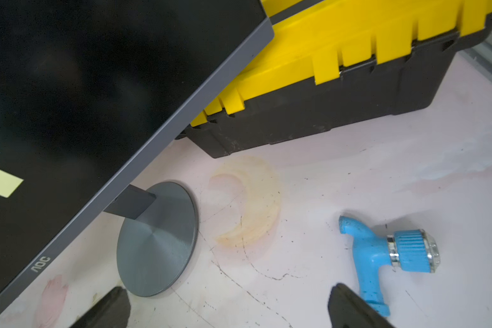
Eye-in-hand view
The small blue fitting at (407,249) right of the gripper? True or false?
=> True.
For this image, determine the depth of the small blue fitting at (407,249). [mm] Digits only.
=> 204
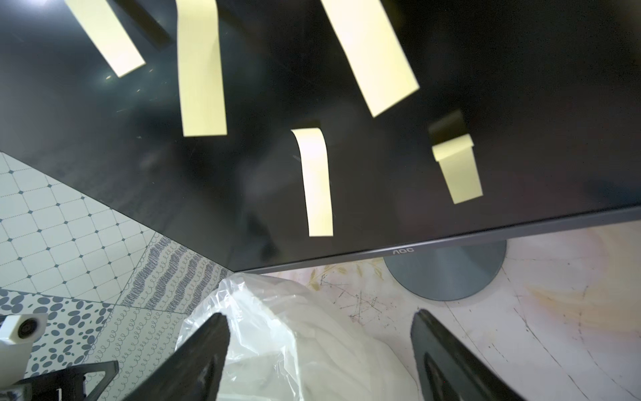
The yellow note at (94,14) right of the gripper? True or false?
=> False.
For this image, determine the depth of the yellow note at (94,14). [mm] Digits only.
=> 109
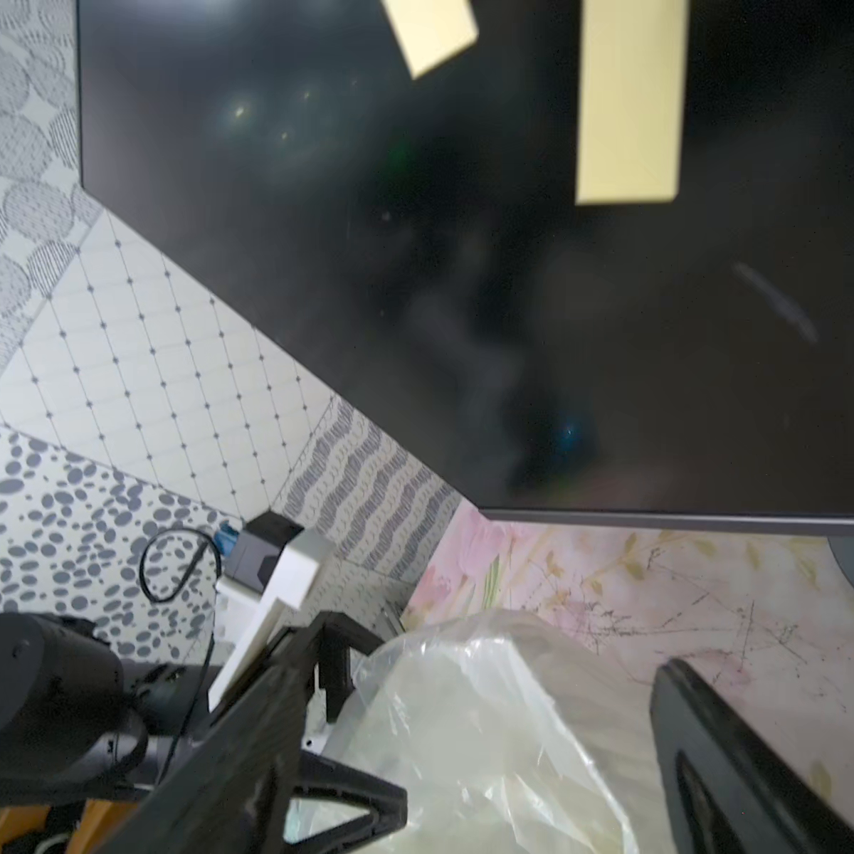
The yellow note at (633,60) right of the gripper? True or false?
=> True.
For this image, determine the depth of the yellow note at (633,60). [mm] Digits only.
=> 94
